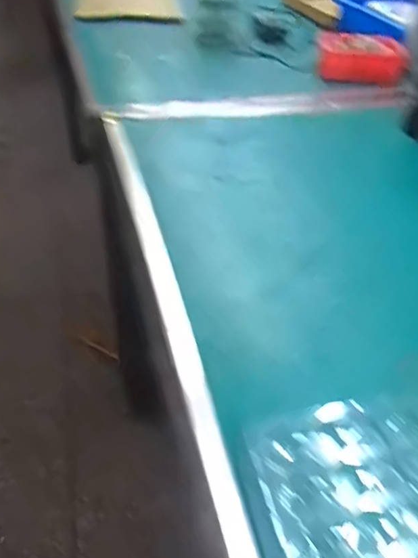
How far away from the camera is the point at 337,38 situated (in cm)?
100.5

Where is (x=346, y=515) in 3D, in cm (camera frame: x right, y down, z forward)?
(9.0, 15.4, 34.0)

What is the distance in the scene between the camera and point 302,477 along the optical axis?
0.358 meters

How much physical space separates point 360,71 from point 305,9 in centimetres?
55.5

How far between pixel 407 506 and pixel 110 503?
84.2 cm

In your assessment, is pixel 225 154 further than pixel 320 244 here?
Yes

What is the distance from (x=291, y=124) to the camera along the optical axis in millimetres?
820

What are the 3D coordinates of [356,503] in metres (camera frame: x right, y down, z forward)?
(0.098, 0.149, 0.347)

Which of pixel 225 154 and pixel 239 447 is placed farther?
pixel 225 154

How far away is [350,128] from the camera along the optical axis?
0.879 metres

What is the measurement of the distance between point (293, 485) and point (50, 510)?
85.6 centimetres

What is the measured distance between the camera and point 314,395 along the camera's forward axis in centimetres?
41.4

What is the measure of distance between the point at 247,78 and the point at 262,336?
29.00 inches

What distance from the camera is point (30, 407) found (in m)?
1.311

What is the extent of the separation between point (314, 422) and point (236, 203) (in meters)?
0.308

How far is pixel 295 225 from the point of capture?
598 mm

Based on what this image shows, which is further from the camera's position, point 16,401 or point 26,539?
point 16,401

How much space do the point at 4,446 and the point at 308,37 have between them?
1177 millimetres

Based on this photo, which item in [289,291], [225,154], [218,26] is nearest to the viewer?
[289,291]

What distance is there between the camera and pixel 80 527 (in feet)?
3.374

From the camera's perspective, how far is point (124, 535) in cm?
101.7

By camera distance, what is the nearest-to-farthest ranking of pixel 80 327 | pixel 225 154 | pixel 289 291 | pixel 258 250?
pixel 289 291
pixel 258 250
pixel 225 154
pixel 80 327

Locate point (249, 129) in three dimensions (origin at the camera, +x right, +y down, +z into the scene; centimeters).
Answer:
(5.9, -21.9, 77.7)
